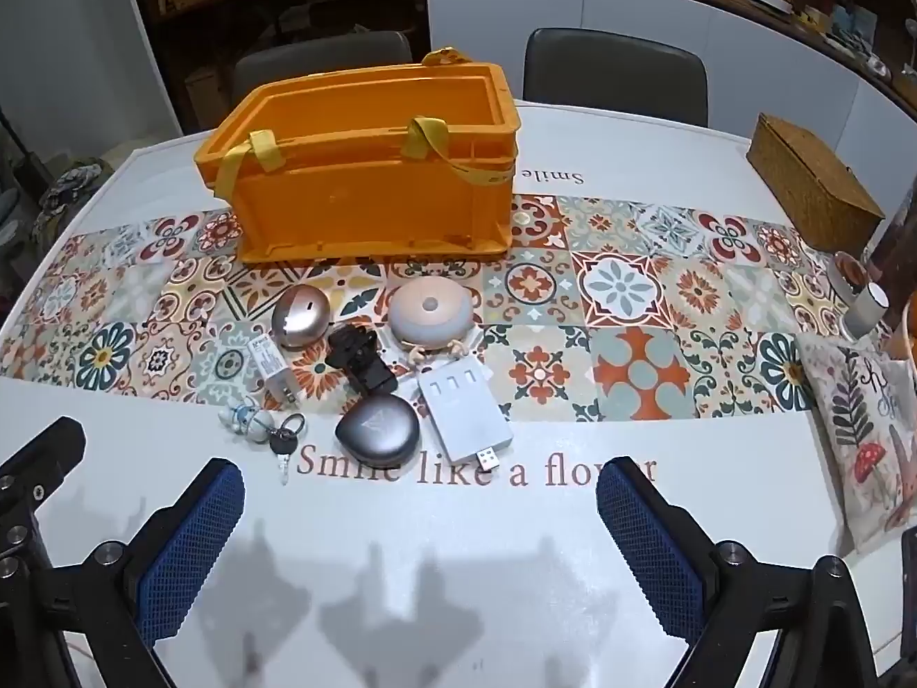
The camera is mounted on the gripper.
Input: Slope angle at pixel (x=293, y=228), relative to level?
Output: 84°
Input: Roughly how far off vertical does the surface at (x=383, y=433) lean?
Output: 84°
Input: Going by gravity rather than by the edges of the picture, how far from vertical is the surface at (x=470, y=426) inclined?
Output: 90°
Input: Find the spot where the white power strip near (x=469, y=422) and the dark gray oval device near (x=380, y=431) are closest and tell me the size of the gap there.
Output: 1.3 cm
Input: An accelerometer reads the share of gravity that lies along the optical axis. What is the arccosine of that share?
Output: 35°
